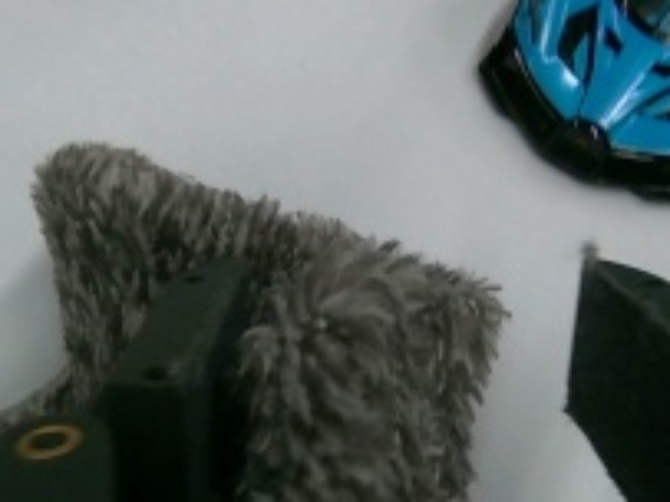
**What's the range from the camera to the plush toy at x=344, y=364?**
2.4 inches

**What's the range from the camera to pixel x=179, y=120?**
7.1 inches

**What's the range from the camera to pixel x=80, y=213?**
3.7 inches

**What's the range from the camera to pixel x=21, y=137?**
6.8 inches

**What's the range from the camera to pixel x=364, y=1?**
8.0 inches

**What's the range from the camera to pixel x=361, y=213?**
6.7 inches

